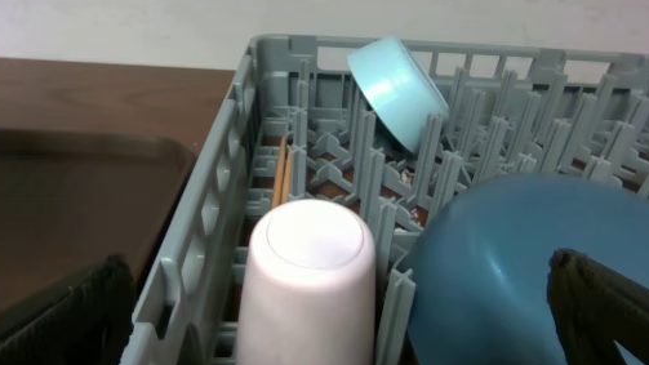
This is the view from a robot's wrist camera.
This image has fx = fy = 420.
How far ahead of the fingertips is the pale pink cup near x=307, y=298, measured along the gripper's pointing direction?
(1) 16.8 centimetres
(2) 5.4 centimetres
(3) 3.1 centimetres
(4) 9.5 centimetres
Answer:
2
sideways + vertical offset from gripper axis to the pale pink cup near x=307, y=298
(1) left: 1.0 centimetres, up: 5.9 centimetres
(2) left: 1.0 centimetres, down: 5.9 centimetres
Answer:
2
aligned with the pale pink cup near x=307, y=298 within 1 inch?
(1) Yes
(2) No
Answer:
2
